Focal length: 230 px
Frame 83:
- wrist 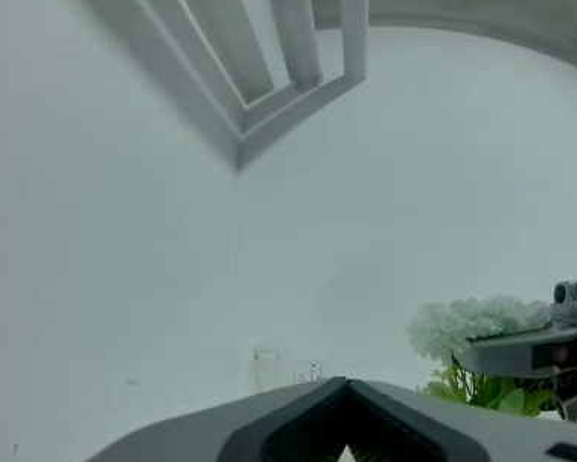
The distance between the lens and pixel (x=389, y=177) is 72.2 cm.
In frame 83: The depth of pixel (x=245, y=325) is 70.3 cm.
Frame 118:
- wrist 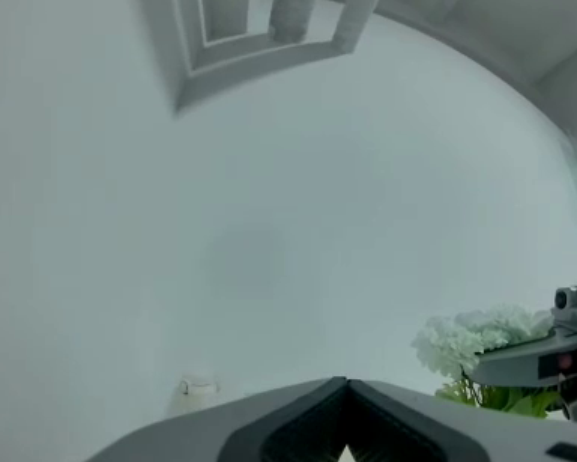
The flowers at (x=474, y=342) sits 12.4 cm from the camera.
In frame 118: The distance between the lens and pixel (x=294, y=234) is 52.4 cm.
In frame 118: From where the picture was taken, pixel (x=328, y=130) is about 63.3 cm away.
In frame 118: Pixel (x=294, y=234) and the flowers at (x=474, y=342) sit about 42.7 cm from each other.
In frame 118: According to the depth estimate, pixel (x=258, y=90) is 65.5 cm from the camera.
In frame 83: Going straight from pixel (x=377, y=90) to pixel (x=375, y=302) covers 86.3 cm.
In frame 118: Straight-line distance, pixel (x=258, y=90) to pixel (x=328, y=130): 23.8 cm.
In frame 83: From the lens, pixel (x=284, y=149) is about 87.4 cm away.
